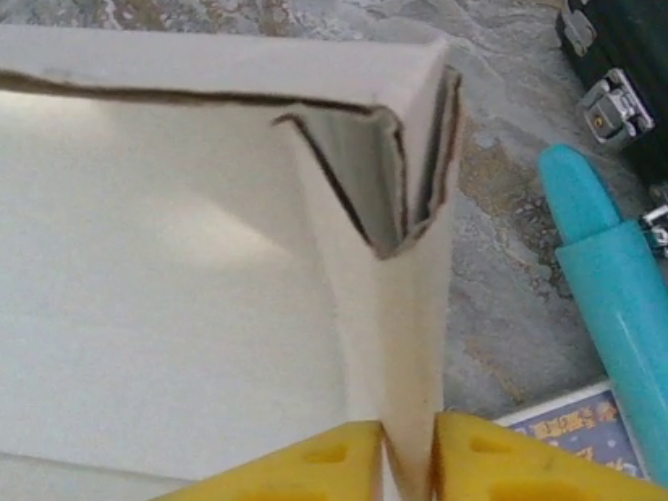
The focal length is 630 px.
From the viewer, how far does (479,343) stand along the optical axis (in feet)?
0.86

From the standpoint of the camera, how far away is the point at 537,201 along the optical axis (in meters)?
0.27

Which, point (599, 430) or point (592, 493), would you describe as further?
point (599, 430)

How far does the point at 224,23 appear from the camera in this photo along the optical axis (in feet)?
0.94

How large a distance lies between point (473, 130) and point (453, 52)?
0.04 metres

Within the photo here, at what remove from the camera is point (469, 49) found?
274 mm

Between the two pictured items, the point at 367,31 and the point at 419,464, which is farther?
the point at 367,31

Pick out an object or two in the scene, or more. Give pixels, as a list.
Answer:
- box (125, 273)

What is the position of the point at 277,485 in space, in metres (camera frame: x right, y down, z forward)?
(-0.006, 0.027, 0.075)

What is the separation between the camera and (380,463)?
0.08m

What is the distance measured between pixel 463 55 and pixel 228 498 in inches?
9.48

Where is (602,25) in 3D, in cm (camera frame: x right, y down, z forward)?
(9.7, -8.1, 21.4)

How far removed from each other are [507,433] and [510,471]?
0.01 meters

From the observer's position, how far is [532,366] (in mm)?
259

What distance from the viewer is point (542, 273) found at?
0.859ft

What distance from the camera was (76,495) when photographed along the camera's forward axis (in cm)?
24.3

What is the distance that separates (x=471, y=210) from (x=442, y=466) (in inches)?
7.86
